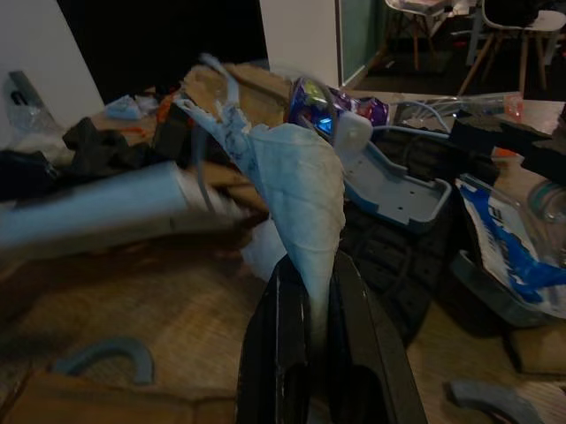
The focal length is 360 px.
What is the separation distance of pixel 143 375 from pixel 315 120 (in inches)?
8.75

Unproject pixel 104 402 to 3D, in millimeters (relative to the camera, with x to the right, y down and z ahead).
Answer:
(-91, 101, 183)

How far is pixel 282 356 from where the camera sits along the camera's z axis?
64mm

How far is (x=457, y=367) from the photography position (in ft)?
0.570

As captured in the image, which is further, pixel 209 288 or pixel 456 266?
pixel 209 288

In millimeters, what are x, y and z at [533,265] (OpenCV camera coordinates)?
(120, 29, 170)

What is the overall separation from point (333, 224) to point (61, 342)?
205 mm

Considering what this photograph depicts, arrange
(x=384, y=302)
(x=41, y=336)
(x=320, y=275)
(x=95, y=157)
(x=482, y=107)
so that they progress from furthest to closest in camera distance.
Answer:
(x=482, y=107) → (x=95, y=157) → (x=41, y=336) → (x=384, y=302) → (x=320, y=275)

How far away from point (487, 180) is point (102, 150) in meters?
0.293

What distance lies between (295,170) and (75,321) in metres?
0.205

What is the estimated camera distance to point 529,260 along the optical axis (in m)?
0.172

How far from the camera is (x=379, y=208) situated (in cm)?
21.5

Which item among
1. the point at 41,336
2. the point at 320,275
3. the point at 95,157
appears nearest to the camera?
the point at 320,275

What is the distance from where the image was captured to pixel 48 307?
0.757 feet

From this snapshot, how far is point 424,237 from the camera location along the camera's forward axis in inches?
7.82

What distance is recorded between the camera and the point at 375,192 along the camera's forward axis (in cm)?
22.9

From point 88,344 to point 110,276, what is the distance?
4.9cm

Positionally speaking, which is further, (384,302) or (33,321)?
(33,321)

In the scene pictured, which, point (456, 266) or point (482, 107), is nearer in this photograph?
point (456, 266)

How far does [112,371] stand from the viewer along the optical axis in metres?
0.196

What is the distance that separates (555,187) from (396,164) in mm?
95

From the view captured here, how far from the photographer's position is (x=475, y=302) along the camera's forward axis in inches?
7.49

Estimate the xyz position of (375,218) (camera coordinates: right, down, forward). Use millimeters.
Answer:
(55, 8, 213)
